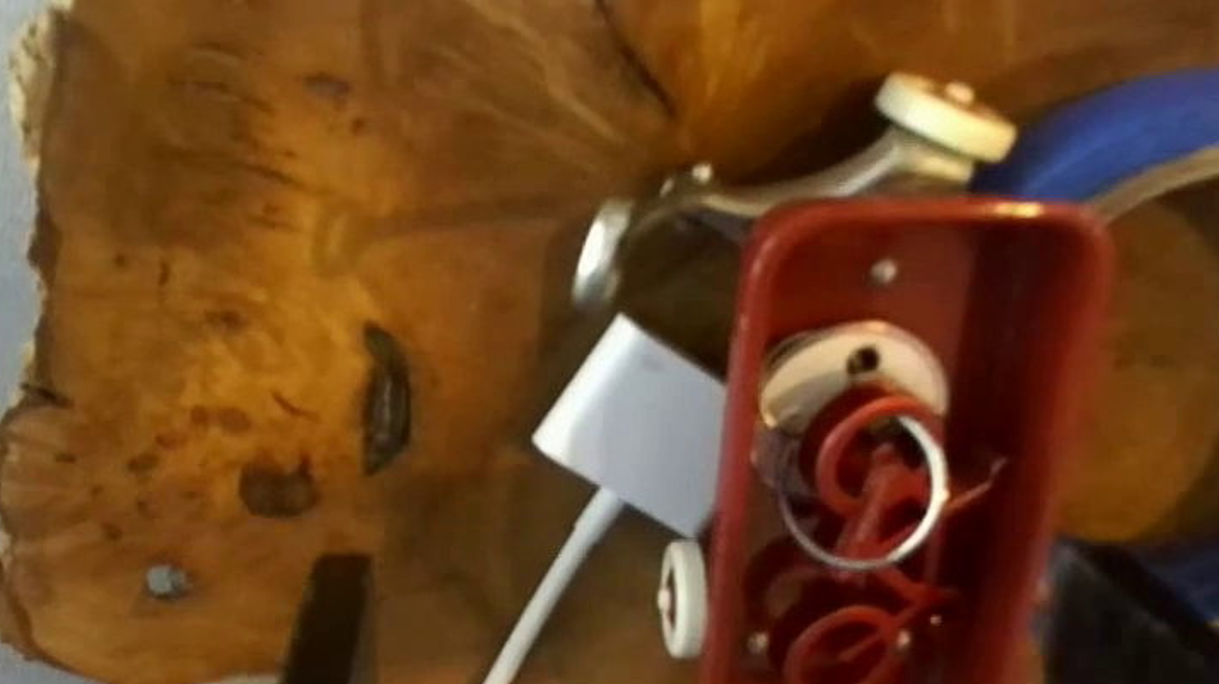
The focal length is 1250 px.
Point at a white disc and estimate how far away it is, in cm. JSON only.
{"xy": [933, 111], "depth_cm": 18.1}
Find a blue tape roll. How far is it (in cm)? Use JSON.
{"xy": [1184, 128], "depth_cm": 17.9}
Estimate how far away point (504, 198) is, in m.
0.200
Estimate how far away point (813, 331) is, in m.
0.187
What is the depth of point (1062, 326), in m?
0.175
